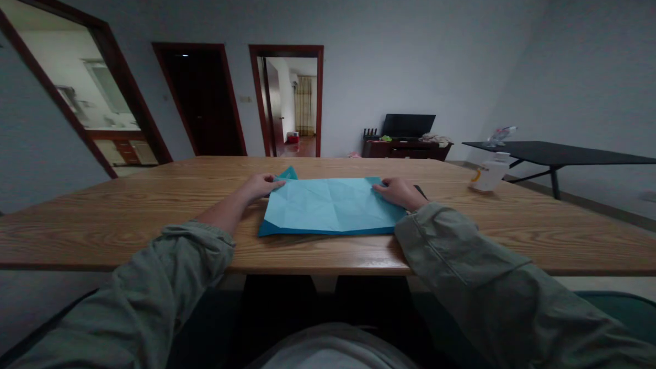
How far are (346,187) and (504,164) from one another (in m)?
0.47

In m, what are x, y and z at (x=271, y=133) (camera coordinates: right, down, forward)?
(-0.901, -1.059, 2.612)

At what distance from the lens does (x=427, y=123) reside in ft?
7.63

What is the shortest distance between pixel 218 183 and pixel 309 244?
0.43 metres

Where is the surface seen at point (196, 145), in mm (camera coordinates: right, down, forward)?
(-1998, -776, 2463)

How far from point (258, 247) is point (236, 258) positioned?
0.04 m

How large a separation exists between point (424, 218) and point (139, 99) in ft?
8.97

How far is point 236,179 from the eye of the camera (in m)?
0.58

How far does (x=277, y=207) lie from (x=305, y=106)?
5.77m

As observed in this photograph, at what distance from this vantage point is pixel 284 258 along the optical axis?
277 mm

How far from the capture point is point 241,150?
2519 mm

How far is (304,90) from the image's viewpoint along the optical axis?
15.560ft

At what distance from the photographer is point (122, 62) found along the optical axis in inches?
52.66

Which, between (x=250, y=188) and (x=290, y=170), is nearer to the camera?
(x=250, y=188)

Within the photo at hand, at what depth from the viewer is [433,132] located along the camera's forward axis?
2370 millimetres

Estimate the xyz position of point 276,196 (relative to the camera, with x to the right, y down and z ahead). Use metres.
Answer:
(-0.120, 0.038, 0.393)

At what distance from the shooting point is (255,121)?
7.470 feet

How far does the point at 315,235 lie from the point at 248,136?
2.59 meters

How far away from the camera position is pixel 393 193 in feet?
1.23
